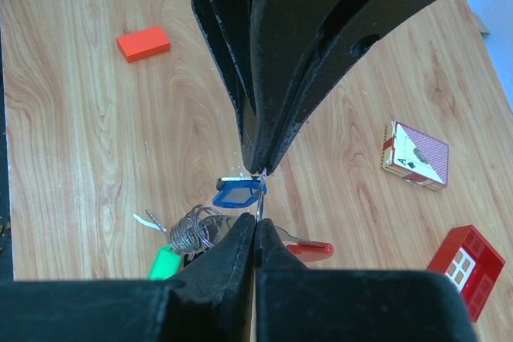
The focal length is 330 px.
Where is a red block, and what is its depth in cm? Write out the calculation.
Position in the image: (143, 43)
Edges: (121, 50), (167, 36)
Span in pixels = sqrt((167 - 121)^2 + (50 - 36)^2) = 48 px
Actual span: about 5.2 cm
Depth = focal length * actual span / span in pixels = 330 * 5.2 / 48 = 35.8 cm
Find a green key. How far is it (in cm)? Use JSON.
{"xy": [165, 265], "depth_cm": 29.4}
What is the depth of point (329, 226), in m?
0.381
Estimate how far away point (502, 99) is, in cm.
55.9
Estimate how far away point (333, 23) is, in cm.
8.7
